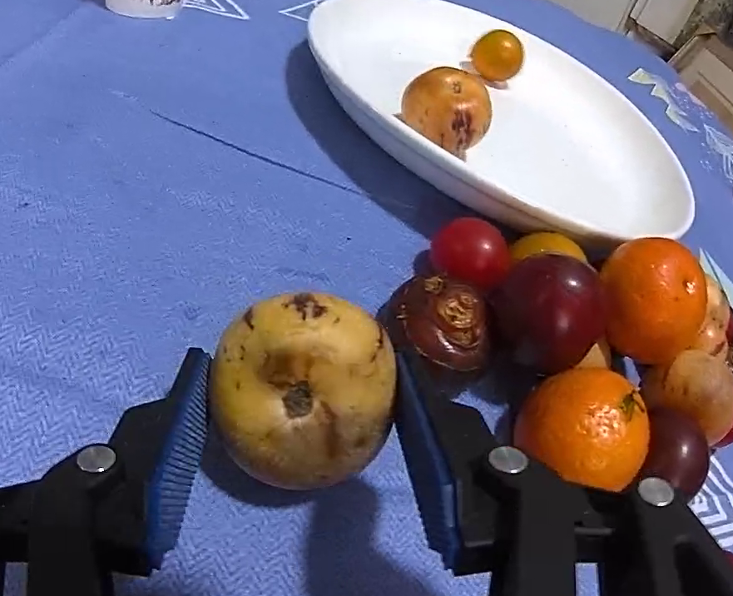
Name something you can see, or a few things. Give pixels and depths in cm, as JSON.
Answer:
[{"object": "small orange", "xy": [497, 55], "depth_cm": 30.9}, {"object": "speckled fruit", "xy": [446, 106], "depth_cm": 21.7}, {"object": "white oval plate", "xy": [575, 180], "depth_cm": 28.5}, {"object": "yellow spotted pear", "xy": [302, 389], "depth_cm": 10.3}]

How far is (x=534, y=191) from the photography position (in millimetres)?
258

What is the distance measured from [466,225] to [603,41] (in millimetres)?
605

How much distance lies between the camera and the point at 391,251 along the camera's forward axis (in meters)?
0.203

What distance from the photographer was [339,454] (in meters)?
0.105

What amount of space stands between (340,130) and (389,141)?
4.7cm

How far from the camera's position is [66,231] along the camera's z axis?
151mm

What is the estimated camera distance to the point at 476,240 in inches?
7.28

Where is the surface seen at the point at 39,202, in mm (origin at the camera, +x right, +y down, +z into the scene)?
(-115, -31, 152)

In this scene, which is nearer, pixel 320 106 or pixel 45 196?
pixel 45 196

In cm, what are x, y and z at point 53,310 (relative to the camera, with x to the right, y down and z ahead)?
(-9.3, 0.6, 13.3)

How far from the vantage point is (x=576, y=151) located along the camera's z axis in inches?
12.37

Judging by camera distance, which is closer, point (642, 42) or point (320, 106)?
point (320, 106)

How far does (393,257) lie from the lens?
0.202m

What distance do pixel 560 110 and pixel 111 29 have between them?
31.2cm

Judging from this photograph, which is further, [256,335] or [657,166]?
[657,166]

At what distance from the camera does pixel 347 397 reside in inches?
4.07
